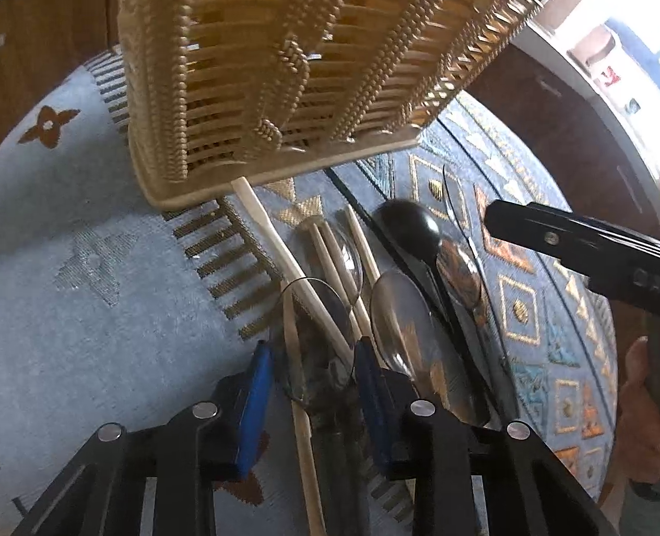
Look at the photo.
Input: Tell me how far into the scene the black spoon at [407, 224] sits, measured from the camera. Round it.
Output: approx. 0.16 metres
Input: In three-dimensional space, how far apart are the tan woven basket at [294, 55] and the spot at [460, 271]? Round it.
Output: approx. 0.13 metres
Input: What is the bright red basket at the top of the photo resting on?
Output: The basket is tan rather than bright red, and it is resting on a patterned cloth.
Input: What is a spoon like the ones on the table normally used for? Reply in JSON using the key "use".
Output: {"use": "eating or stirring food"}
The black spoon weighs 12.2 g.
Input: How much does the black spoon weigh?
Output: 12.2 g
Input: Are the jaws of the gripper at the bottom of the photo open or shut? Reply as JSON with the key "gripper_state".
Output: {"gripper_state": "open"}
